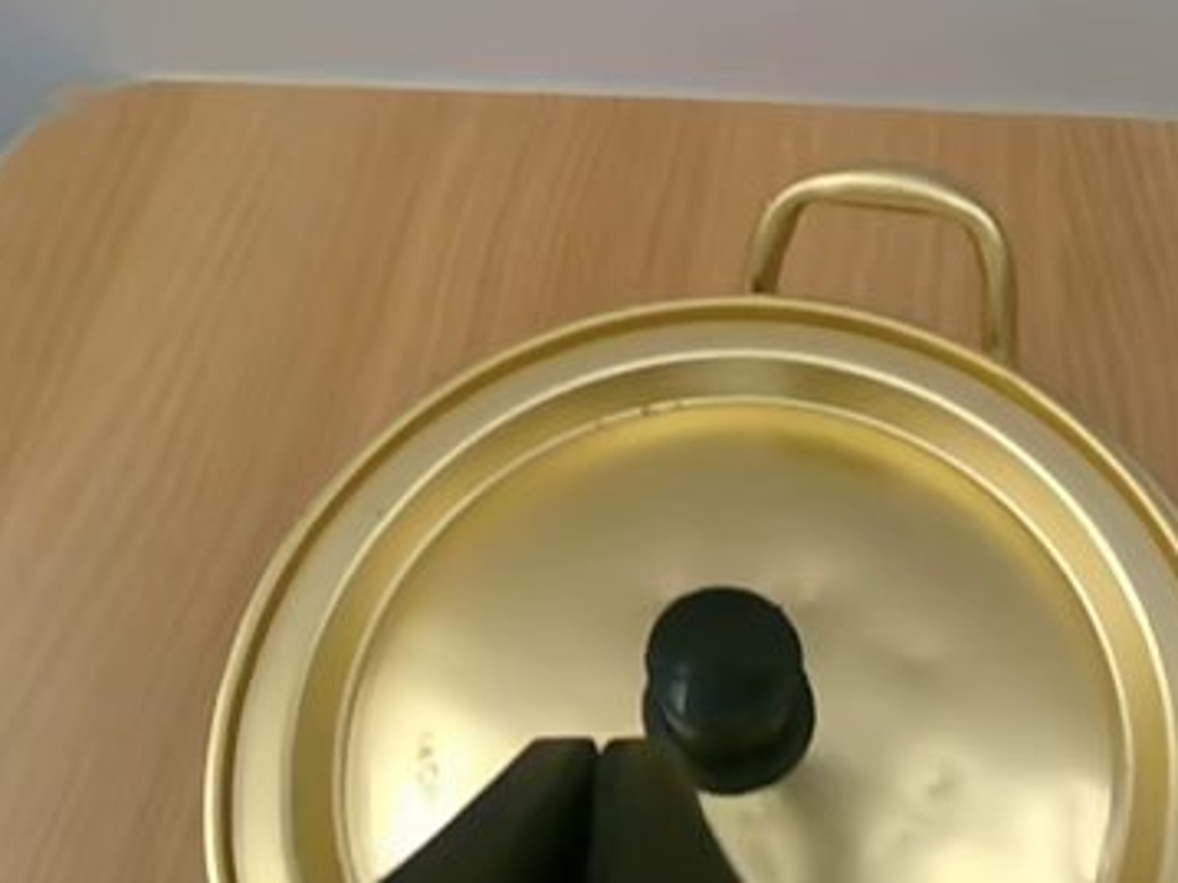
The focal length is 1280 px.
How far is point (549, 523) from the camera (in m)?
0.232
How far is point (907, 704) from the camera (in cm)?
21.0
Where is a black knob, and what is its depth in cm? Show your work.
Pixel: (730, 697)
Endpoints: (728, 589), (728, 792)
Size in pixels = 792 - 589 = 203 px
Physical size ≈ 3.2 cm
Depth = focal length × physical size / size in pixels = 1280 × 3.2 / 203 = 20.2 cm
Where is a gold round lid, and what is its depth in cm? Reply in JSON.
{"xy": [1015, 845], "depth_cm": 20.0}
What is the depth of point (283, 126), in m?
0.399
